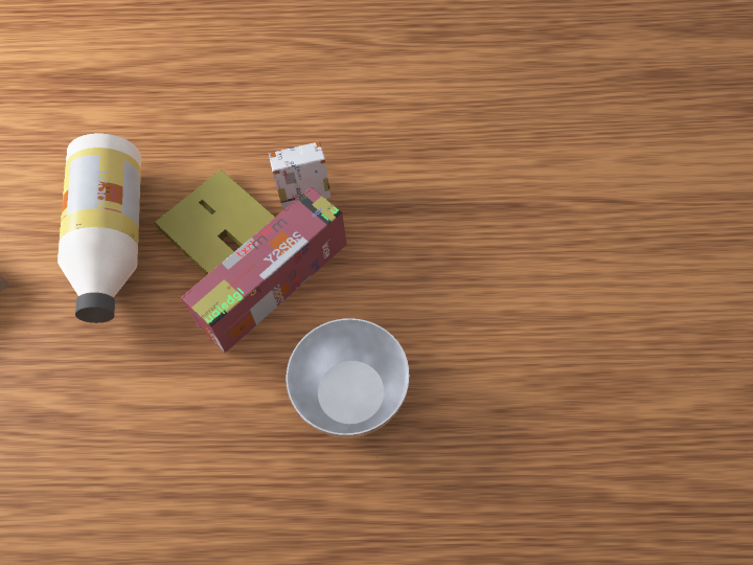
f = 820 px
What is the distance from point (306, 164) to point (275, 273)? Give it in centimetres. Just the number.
10.1
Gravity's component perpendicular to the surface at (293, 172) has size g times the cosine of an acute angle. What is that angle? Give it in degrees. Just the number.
89
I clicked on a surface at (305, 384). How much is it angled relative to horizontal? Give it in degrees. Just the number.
53
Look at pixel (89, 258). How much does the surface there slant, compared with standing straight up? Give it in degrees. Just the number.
59
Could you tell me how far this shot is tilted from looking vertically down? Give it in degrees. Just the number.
27
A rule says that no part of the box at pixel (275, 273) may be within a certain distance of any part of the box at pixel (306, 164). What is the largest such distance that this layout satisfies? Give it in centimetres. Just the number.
2.0
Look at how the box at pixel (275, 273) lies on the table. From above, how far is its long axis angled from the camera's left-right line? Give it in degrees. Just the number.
45
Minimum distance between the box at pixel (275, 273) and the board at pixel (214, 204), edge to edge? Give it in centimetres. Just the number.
0.4
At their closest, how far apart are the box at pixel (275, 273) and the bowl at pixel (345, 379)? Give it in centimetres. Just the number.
5.3
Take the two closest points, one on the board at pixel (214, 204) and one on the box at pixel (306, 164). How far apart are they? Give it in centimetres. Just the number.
1.3
